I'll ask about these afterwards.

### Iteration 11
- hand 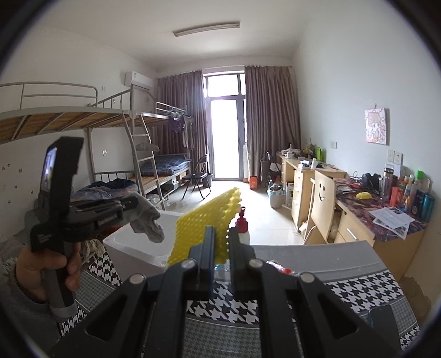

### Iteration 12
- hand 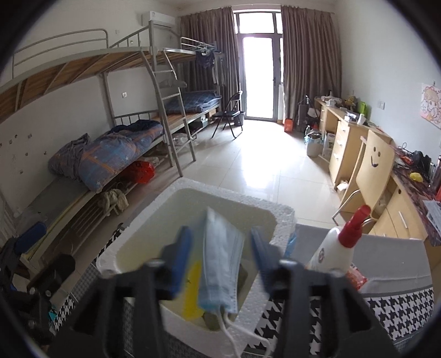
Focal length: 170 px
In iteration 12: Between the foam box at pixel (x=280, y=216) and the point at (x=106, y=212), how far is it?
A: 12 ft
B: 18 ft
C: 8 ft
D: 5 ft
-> D: 5 ft
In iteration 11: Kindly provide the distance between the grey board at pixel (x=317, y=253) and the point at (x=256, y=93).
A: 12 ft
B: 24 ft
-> A: 12 ft
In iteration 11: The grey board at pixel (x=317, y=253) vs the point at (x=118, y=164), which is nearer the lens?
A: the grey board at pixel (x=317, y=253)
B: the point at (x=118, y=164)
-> A: the grey board at pixel (x=317, y=253)
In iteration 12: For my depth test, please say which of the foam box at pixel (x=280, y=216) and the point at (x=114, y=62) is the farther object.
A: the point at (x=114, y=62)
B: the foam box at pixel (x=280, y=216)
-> A: the point at (x=114, y=62)
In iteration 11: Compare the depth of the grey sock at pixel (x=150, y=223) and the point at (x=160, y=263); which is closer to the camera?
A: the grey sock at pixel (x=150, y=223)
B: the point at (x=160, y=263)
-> B: the point at (x=160, y=263)
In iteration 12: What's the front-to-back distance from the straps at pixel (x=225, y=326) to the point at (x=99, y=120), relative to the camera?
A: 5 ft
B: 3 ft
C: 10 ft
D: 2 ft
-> A: 5 ft
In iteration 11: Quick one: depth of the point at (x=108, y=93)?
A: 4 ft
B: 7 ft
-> B: 7 ft
